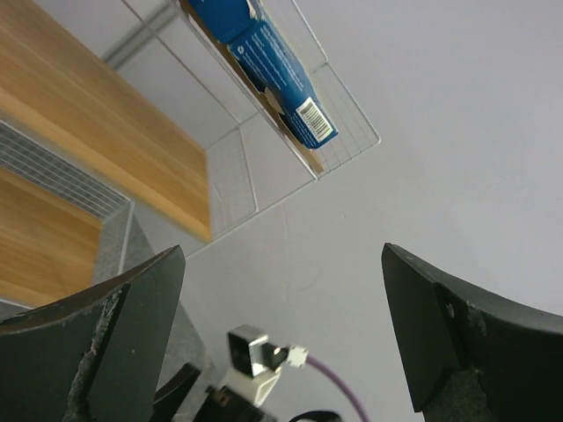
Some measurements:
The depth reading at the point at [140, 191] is 351 millimetres.
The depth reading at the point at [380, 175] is 610 millimetres.
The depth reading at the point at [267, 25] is 244 millimetres.
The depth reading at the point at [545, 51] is 524 millimetres.
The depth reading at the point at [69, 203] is 568 millimetres.
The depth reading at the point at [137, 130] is 403 millimetres.
